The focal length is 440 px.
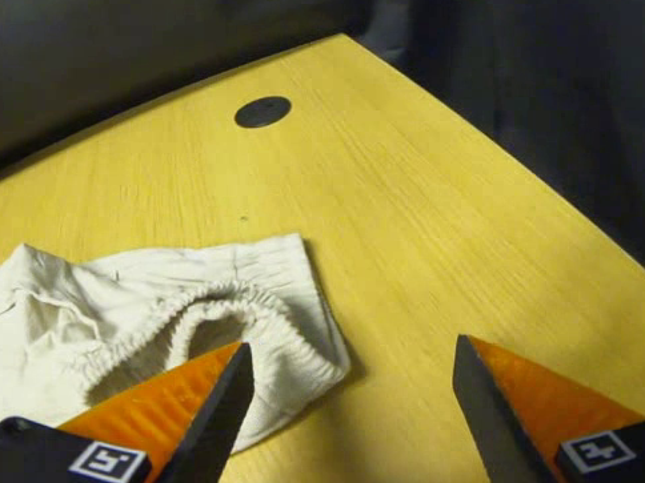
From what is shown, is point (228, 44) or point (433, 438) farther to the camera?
point (228, 44)

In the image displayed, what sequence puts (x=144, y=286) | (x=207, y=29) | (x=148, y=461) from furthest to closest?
(x=207, y=29)
(x=144, y=286)
(x=148, y=461)

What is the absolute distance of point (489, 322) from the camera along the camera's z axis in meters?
0.203

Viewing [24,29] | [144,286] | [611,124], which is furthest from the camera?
[611,124]

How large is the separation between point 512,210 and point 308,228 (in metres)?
0.131

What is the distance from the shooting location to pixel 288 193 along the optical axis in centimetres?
30.8

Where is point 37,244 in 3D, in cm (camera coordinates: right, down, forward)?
(-25.6, 1.4, 32.5)

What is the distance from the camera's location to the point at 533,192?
255mm

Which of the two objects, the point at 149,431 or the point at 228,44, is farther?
the point at 228,44

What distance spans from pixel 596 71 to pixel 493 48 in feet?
0.570

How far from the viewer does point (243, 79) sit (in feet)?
1.504

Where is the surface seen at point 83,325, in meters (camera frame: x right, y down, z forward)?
(-0.135, 0.059, 0.214)

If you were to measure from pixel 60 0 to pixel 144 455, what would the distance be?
47.2 centimetres

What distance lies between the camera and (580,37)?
44.5 centimetres

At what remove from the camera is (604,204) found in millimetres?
611

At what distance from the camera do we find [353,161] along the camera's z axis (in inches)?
12.51

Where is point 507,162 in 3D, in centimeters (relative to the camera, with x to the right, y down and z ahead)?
(13.1, -6.0, 27.8)

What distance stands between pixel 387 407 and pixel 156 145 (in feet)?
1.134

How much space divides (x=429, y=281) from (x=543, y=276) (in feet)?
0.208

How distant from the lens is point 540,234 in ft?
0.759

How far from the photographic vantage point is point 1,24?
11.89 inches

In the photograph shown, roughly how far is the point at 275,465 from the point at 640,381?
0.580ft

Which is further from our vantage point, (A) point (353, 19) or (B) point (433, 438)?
(A) point (353, 19)
